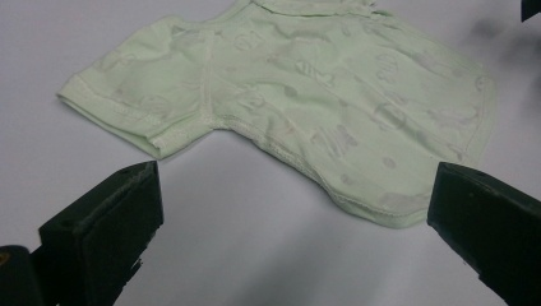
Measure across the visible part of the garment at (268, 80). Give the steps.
Actual size ~ 26.7 cm
Edges: (128, 39), (484, 144)
Size in the image = sqrt((484 - 128)**2 + (144 - 39)**2) = 371 px
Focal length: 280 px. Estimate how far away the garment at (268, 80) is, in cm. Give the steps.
Distance = focal length * actual size / size in the image = 280 * 26.7 / 371 = 20.2 cm
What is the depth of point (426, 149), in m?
0.18
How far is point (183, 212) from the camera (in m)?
0.14
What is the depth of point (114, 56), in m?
0.20
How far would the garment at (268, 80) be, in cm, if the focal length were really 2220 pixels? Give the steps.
Distance = focal length * actual size / size in the image = 2220 * 26.7 / 371 = 159.8 cm
